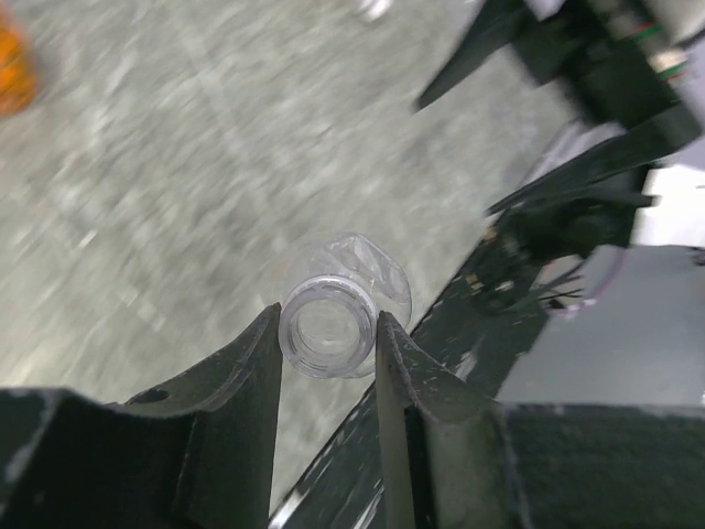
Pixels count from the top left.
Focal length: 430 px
depth at pixel <500, 337> (cm) ... 47.1
depth order pixel <625, 348> vs pixel <301, 46> - farther ... pixel <625, 348>
depth separation pixel <399, 456> to pixel <149, 321> (cm) ... 25.3
camera range to pixel <353, 341> (cm) ... 14.9
straight-line distance pixel <399, 456> to pixel <500, 337> (cm) ... 42.0
pixel <545, 399> distance to camera (cm) ... 47.9
